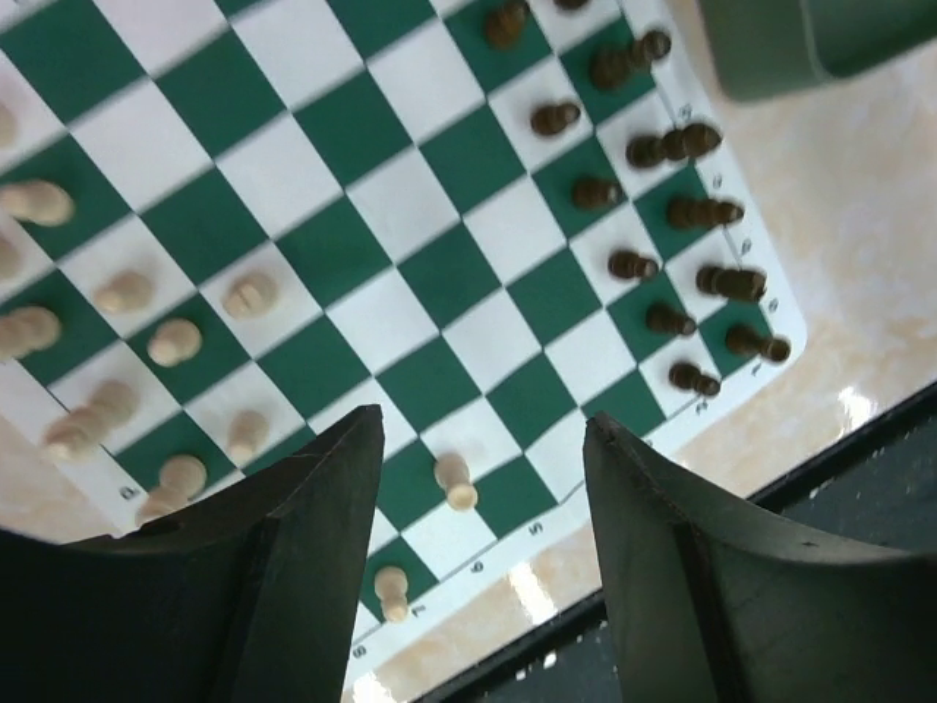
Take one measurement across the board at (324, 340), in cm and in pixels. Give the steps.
Physical span ≈ 36.2 cm
Opposite edges: (59, 340), (804, 340)
Span in the image = 804 - 59 = 745 px
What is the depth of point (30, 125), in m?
0.212
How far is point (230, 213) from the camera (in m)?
0.235
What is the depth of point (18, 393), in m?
0.232
